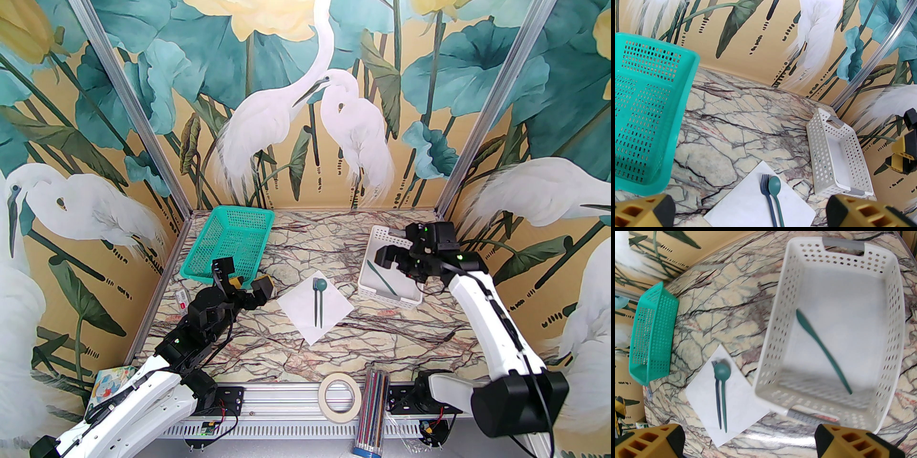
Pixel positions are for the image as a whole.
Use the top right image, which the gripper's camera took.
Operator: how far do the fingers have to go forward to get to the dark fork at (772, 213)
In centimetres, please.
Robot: Roughly 13.8 cm ahead of the tips.
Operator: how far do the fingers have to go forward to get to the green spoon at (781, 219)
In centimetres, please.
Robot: Roughly 12.8 cm ahead of the tips.
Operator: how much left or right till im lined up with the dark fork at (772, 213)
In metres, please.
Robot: Approximately 0.053 m to the right.
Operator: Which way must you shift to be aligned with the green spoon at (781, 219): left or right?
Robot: My answer: right.
